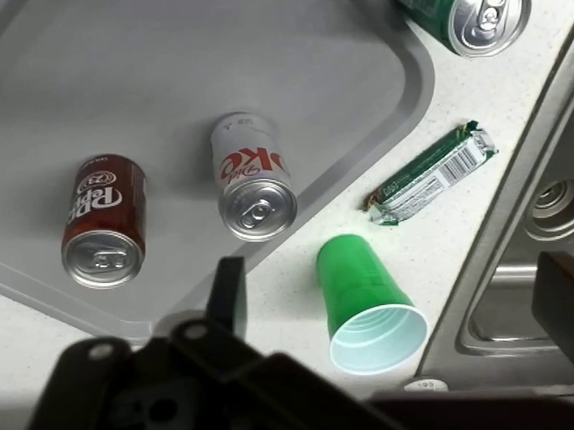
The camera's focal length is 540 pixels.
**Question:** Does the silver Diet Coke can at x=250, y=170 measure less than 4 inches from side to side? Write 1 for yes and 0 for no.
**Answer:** 1

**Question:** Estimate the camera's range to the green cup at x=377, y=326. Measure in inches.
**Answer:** 20.8 inches

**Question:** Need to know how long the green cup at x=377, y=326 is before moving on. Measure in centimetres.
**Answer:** 12.7 centimetres

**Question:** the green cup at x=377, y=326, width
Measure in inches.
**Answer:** 2.9 inches

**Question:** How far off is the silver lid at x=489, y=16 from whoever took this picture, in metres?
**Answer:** 0.328 metres

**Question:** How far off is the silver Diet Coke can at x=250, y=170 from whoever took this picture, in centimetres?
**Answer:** 37.3 centimetres

